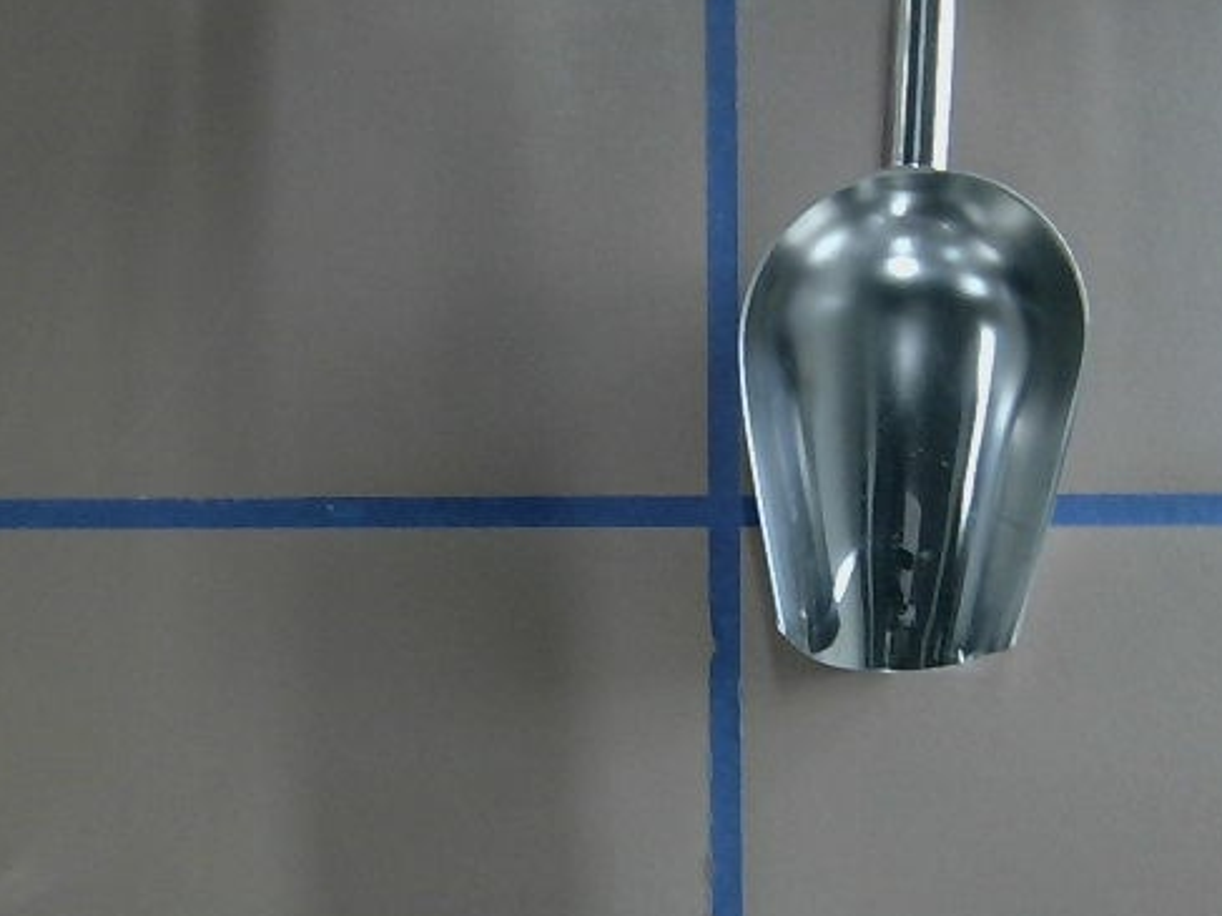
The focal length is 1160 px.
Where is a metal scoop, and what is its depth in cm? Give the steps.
Location: (912, 309)
Edge pixels: (759, 269), (1075, 269)
Size in the image = 1075 - 759 = 316 px
True size ≈ 8.7 cm
Depth = focal length * true size / size in the image = 1160 * 8.7 / 316 = 31.9 cm
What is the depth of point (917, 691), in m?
0.361
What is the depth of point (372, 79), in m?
0.384
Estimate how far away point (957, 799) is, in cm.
35.8
